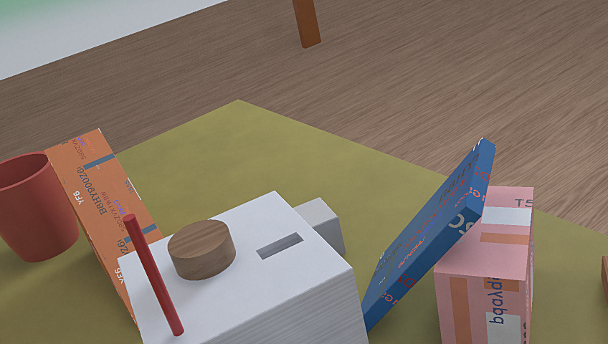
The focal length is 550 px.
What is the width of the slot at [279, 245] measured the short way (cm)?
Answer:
1.1 cm
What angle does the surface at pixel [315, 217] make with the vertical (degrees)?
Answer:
90°
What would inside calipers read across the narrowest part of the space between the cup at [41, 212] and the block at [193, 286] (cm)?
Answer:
17.4 cm
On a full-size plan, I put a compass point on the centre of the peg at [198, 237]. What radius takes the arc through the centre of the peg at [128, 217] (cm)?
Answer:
5.4 cm
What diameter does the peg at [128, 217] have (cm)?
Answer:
0.5 cm
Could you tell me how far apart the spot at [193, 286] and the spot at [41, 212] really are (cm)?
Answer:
24.2 cm
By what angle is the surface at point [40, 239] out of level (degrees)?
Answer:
81°
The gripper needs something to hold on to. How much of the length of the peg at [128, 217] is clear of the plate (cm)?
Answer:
6.7 cm
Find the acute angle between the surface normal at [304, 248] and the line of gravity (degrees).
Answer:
0°
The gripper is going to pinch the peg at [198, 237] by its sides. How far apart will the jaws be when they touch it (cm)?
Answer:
3.4 cm
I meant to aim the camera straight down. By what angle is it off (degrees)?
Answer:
62°
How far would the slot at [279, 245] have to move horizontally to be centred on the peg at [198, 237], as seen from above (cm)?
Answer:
4.2 cm
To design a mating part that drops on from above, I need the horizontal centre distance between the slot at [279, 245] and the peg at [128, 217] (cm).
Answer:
7.3 cm
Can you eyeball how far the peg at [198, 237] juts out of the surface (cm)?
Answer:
1.5 cm
